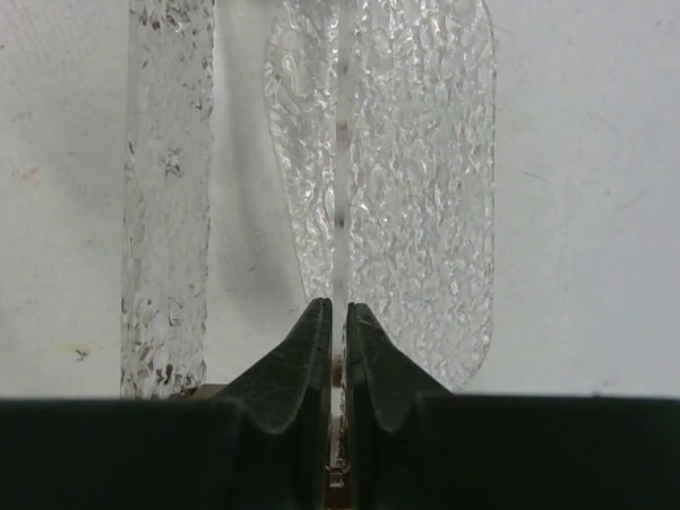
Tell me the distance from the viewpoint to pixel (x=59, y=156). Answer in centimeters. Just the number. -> 22.9
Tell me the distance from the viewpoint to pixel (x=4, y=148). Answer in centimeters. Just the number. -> 22.1
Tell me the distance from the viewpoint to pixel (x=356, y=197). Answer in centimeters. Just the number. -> 27.5
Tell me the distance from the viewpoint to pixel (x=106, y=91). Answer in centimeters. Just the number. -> 22.0
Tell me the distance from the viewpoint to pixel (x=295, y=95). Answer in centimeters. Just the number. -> 24.1
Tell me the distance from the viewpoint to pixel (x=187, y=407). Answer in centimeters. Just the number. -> 3.4
